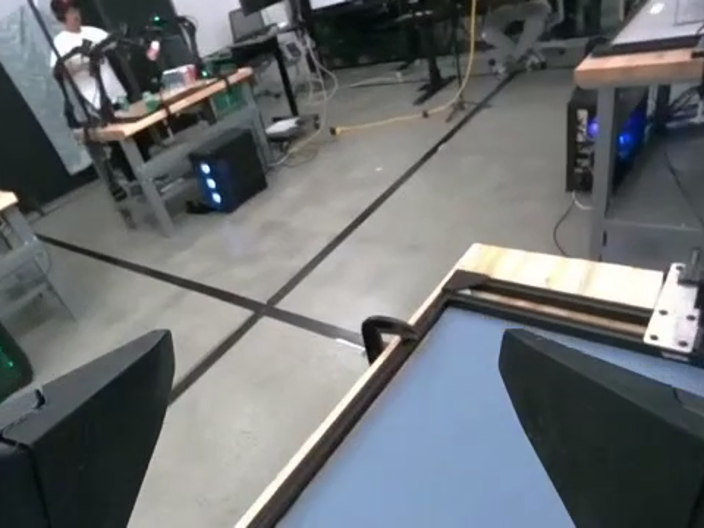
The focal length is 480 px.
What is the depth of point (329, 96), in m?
5.343
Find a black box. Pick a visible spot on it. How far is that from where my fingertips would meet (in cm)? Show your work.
Where the fingertips would meet: at (337, 351), depth ≈ 11.0 cm
Black box: at (225, 160), depth ≈ 339.7 cm
Ahead = object depth − fingertip depth = 339.7 − 11.0 = 328.7 cm
Right of the fingertips ≈ -50.2 cm
Down from the fingertips ≈ -78.8 cm
Straight-line distance = √(ahead² + right² + down²) = √(328.7² + (-50.2)² + (-78.8)²) = 341.7 cm
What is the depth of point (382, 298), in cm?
224.5
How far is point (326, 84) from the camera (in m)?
5.502
